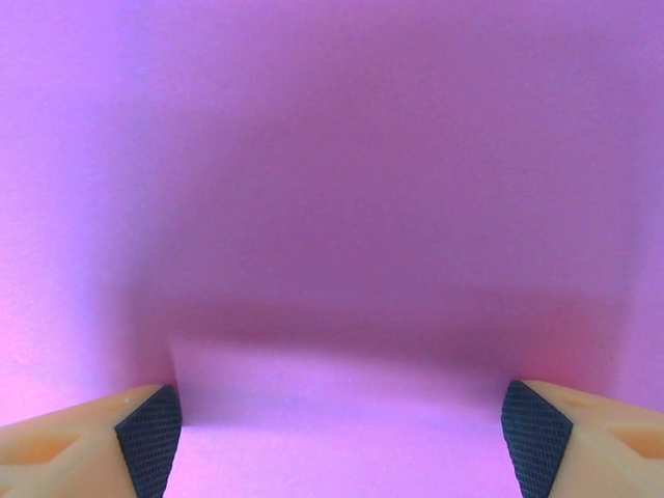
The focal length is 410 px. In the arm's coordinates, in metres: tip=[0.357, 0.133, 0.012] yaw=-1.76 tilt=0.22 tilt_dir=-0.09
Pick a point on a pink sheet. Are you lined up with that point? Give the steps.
Pink sheet: at (354, 217)
Spot straight below the gripper: (340, 399)
Gap right in the image ≈ 0.003 m
Gap up in the image ≈ 0.042 m
Image right, in the arm's axes = (cos(yaw), sin(yaw)) = (cos(-1.76), sin(-1.76)) = (-0.188, -0.982)
Image up, in the arm's axes = (-sin(yaw), cos(yaw)) = (0.982, -0.188)
Move = gap right × image right + gap up × image up = 0.003 × (-0.188, -0.982) + 0.042 × (0.982, -0.188) = (0.041, -0.011) m
New position = tip + move = (0.357, 0.133) + (0.041, -0.011) = (0.398, 0.122) m
Distance to move = √(0.041² + (-0.011)²) = 0.042 m
Lined up (within 0.02 m)? 0.042 ≥ 0.02, so no
